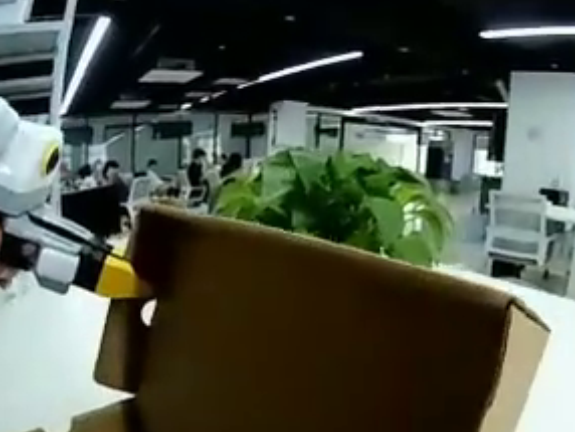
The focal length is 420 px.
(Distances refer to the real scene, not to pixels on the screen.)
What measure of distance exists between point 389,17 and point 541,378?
4250 millimetres

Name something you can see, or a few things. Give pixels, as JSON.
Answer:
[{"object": "lid", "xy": [320, 386]}]

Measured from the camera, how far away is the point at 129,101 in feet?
20.458

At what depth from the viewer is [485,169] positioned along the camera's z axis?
5.242 m

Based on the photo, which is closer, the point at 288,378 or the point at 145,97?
the point at 288,378

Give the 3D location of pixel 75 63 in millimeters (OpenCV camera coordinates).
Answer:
(-2632, -1911, 4463)

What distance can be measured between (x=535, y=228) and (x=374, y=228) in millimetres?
2776

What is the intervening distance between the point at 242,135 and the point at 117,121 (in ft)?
6.639

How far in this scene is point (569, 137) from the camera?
443.6 cm

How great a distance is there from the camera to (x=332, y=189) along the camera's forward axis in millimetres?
596

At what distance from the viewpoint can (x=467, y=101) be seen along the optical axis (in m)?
5.429

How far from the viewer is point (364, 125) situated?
590.5 centimetres

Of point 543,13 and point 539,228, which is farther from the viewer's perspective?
point 543,13

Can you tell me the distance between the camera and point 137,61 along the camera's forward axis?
5.171 meters

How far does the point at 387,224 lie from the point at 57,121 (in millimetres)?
1899

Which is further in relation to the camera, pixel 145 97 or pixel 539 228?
pixel 145 97

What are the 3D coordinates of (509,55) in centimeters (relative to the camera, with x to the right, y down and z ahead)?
(261.4, -217.9, 460.1)

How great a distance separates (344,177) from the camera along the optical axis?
603 mm
